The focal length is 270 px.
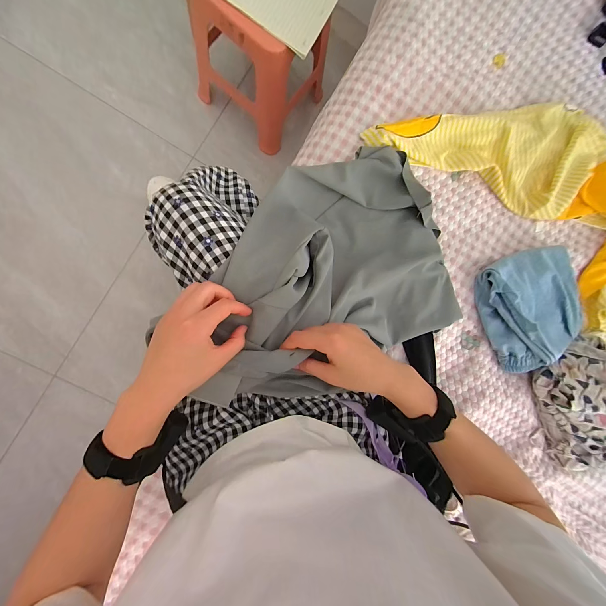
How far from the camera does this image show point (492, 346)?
1.867 feet

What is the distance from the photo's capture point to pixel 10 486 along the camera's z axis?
0.829 metres

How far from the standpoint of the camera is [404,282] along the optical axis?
0.505 m

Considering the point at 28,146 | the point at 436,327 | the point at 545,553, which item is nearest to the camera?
the point at 545,553

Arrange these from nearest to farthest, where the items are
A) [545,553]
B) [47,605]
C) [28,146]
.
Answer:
[545,553]
[47,605]
[28,146]

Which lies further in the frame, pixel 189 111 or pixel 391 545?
pixel 189 111

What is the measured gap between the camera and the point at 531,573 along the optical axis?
19.4cm

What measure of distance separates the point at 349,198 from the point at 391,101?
225 mm

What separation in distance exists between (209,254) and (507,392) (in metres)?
0.644

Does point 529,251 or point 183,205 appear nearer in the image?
point 183,205

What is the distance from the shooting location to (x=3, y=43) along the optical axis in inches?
32.67

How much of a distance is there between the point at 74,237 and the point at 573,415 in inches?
53.26

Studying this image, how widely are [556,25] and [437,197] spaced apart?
46.3 cm

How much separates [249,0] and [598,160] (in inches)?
32.55

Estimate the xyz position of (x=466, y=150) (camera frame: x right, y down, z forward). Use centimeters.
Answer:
(32.5, -30.2, 54.3)

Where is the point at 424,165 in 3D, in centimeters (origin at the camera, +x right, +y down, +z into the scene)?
(23.9, -26.9, 53.7)

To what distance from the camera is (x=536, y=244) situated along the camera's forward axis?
1.940ft

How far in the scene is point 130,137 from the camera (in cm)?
89.3

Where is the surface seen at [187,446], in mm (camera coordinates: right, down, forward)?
(-151, 188, 354)

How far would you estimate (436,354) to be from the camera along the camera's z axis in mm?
557

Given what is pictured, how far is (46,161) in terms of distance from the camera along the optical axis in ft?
2.760

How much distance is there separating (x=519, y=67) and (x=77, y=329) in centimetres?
132.7

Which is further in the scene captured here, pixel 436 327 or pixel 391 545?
pixel 436 327
